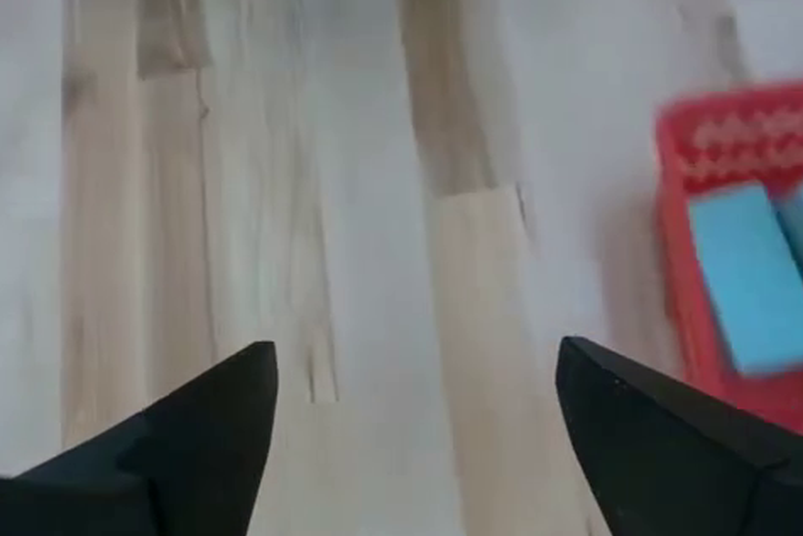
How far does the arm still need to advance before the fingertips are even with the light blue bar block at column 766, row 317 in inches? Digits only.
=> 2.6
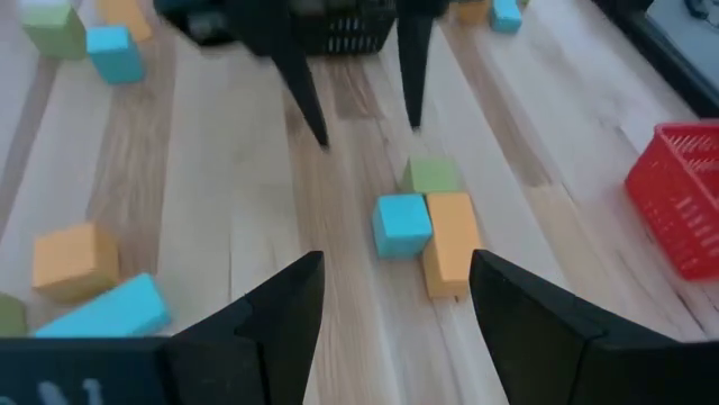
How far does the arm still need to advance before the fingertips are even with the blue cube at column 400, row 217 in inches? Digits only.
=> 4.4
